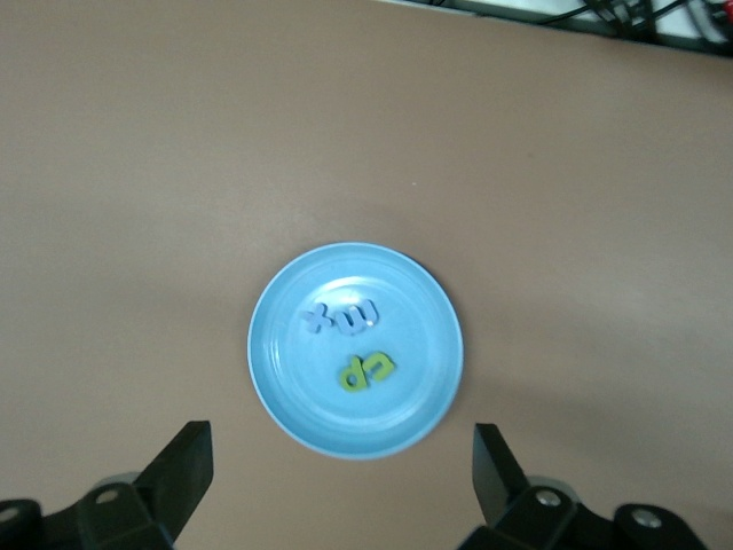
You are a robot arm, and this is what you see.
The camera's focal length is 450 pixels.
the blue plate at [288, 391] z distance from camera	16.9 inches
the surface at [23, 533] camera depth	3.7 inches
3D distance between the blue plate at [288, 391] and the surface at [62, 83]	15.7 inches
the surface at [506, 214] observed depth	16.3 inches
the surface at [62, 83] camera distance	18.1 inches
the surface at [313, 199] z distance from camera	17.1 inches
